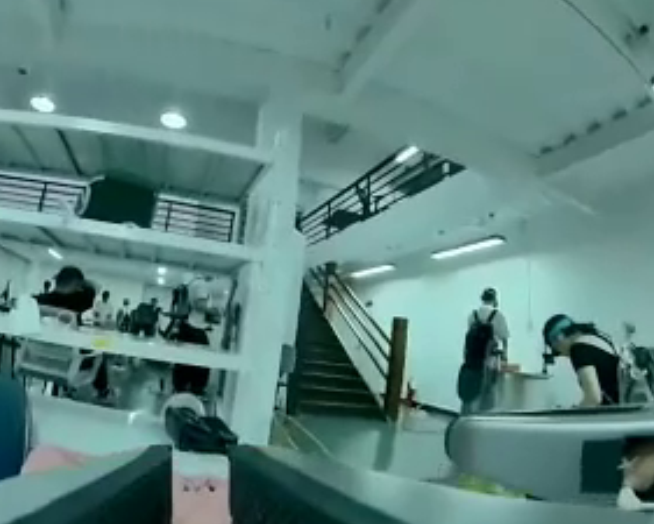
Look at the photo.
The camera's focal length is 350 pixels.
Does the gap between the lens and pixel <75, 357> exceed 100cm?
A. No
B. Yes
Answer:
B.
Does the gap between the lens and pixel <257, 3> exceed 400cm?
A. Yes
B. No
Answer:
B.
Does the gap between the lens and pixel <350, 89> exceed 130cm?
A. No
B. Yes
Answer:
B.
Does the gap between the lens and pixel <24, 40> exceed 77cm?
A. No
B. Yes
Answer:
B.
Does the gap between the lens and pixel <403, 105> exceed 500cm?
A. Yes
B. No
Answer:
B.
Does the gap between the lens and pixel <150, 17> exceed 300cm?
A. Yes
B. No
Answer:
B.
